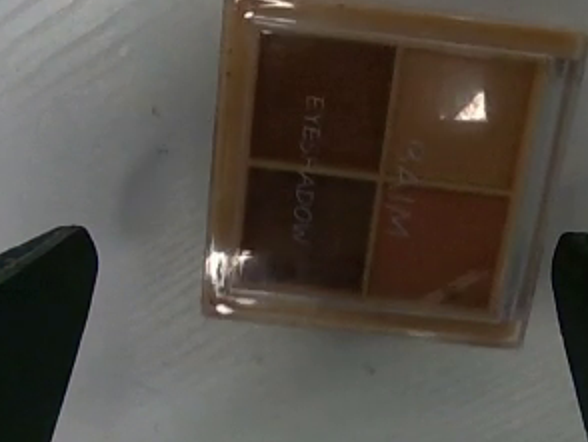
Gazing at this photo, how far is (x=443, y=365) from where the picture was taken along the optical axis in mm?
177

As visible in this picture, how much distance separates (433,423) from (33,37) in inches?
4.76

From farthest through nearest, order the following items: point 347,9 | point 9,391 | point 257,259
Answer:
point 257,259, point 347,9, point 9,391

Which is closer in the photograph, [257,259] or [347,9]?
[347,9]

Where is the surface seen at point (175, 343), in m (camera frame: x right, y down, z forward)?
(-0.026, 0.027, 0.179)

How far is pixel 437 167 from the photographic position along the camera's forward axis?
0.498 feet

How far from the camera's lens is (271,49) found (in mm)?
145

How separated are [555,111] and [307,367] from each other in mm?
78

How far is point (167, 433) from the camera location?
0.189 meters

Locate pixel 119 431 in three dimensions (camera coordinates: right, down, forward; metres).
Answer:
(-0.040, 0.049, 0.190)

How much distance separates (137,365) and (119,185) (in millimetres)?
43

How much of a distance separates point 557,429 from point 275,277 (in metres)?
0.077

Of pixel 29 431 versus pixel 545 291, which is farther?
pixel 545 291

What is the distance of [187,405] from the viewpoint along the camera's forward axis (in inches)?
7.30

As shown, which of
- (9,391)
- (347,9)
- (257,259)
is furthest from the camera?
(257,259)

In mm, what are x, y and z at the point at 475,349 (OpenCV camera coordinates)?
(41, 28, 175)

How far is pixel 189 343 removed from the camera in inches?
7.04

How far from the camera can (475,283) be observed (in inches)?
6.34

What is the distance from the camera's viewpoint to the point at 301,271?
0.163 metres

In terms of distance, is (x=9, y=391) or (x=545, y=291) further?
(x=545, y=291)

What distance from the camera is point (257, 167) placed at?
154 mm

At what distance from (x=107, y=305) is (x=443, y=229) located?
75 millimetres
